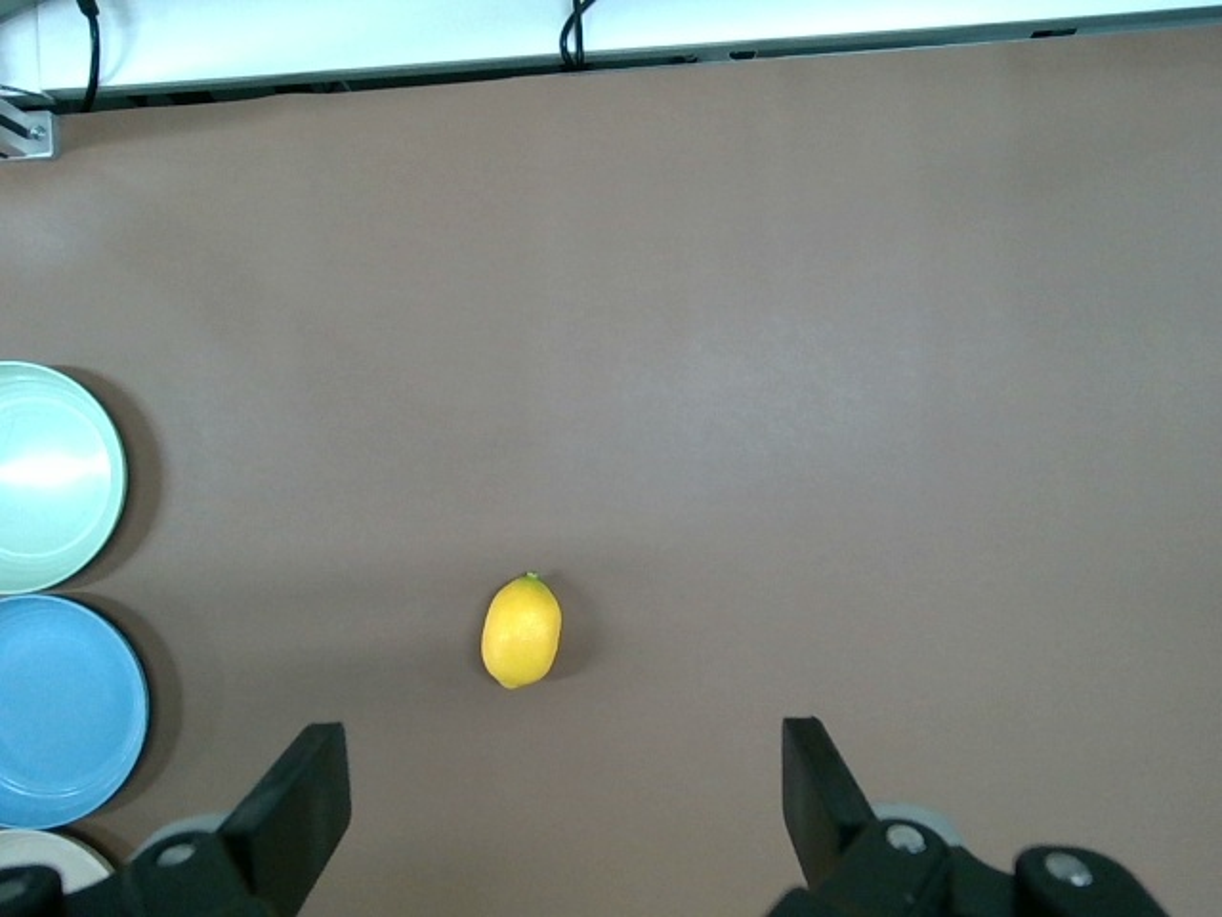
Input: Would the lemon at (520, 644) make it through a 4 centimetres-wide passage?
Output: No
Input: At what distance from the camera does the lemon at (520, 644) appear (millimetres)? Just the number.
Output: 571
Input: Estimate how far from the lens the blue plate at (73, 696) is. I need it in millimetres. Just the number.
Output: 639
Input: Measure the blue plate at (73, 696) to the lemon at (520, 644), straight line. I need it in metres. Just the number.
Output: 0.410
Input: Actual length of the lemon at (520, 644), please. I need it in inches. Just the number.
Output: 3.5
